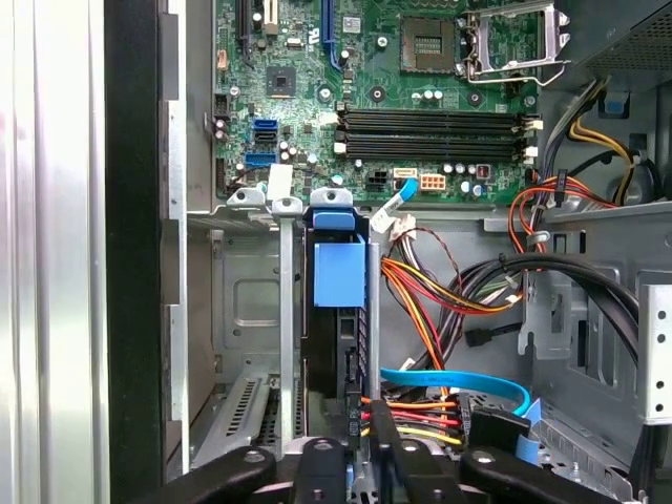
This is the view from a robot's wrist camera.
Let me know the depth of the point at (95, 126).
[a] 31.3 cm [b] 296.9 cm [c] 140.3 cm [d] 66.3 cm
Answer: a
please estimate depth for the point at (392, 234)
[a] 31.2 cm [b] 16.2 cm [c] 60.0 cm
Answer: a
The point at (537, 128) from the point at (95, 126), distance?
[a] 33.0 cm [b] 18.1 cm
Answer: a
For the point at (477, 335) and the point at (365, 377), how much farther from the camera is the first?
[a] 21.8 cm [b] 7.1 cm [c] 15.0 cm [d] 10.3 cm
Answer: c
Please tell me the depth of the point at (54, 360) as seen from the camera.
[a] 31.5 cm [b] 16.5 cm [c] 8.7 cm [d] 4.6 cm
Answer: a
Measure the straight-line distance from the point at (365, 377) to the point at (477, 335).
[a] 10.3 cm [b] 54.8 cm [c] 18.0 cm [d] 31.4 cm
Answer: c
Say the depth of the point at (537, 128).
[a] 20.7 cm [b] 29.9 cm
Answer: b
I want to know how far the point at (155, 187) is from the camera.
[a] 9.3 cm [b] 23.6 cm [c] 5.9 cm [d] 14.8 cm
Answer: d
